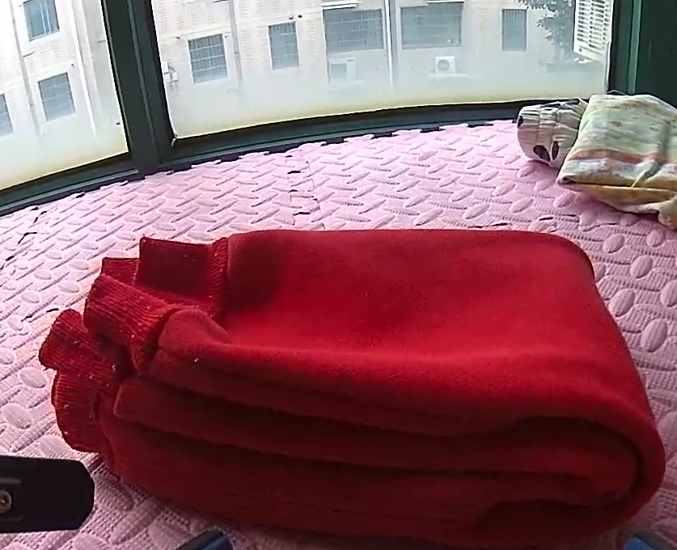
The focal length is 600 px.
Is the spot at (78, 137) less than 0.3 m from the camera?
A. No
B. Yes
A. No
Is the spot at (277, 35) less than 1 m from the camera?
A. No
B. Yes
B. Yes
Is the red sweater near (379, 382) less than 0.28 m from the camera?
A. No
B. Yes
B. Yes
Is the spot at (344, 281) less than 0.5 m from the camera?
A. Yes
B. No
A. Yes
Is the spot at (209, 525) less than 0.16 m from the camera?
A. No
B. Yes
A. No
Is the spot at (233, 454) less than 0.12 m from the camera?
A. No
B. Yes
A. No
